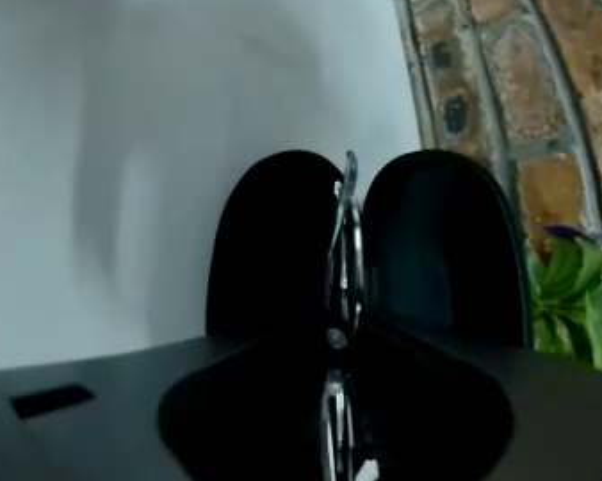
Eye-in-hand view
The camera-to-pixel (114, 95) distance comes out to 9cm.
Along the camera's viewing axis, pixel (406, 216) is 12cm out.
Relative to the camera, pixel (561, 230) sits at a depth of 13cm.
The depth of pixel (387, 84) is 20cm.
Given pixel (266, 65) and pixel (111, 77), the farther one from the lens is pixel (266, 65).
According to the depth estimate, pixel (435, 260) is 11cm from the camera.
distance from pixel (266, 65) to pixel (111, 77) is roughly 8cm
